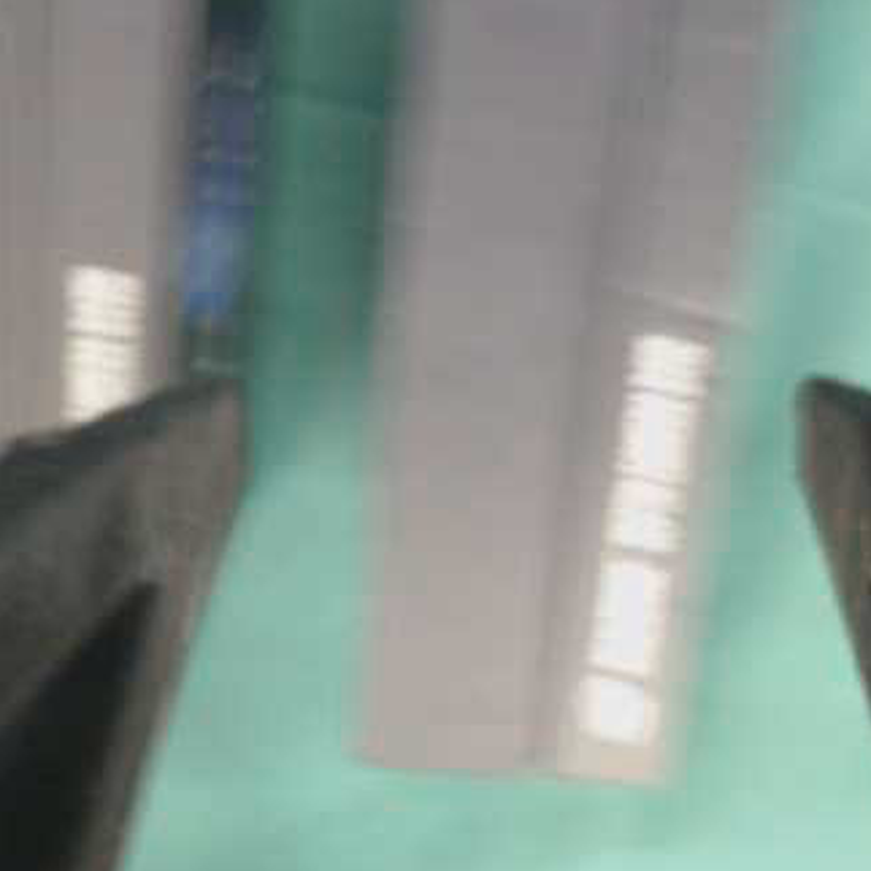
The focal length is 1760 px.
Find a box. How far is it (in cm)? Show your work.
Pixel: (596, 25)
Opposite edges: (382, 312), (724, 347)
Size in the image = sqrt((724 - 382)^2 + (347 - 312)^2) = 344 px
True size ≈ 5.3 cm
Depth = focal length * true size / size in the image = 1760 * 5.3 / 344 = 27.1 cm
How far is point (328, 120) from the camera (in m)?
0.352
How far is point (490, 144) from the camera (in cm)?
26.0
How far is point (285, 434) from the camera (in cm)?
37.6
